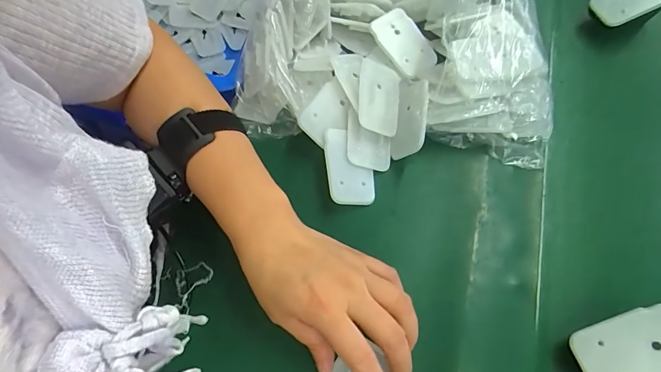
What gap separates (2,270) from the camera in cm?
14.3

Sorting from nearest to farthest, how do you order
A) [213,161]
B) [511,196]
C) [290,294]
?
1. [290,294]
2. [213,161]
3. [511,196]

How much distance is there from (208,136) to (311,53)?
0.467 ft

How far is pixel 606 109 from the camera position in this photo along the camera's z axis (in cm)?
41.6

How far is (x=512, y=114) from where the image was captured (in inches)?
12.23

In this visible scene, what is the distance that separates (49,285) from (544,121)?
0.35 meters

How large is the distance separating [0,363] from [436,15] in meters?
0.39

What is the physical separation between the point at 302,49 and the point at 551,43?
0.25 m

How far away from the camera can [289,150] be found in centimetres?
35.1

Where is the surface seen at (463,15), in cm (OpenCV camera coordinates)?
(11.7, -15.0, 32.7)

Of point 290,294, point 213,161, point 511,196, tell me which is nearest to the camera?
point 290,294

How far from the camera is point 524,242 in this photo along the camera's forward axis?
291 mm

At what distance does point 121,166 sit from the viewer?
17.7cm

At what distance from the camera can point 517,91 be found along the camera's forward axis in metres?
0.31

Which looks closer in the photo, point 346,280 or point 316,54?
point 346,280

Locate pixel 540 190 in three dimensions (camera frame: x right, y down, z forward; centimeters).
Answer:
(17.5, 0.4, 31.0)

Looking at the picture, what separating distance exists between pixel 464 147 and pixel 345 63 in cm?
13.3

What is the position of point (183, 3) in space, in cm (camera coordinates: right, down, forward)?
(-22.0, -27.3, 55.5)

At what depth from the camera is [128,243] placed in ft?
0.60

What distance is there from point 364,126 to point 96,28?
206 mm

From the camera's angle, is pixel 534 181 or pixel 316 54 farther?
pixel 316 54

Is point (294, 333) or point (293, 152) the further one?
point (293, 152)

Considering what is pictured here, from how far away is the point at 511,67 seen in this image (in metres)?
0.31
